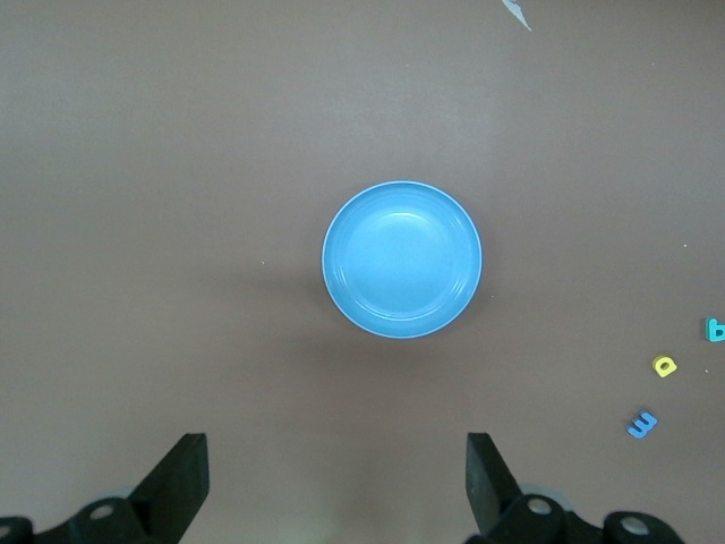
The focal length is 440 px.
> How distant is the blue plate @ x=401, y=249 from the gripper fingertips? A rough figure will do. Write numbers in words.
forty-one centimetres
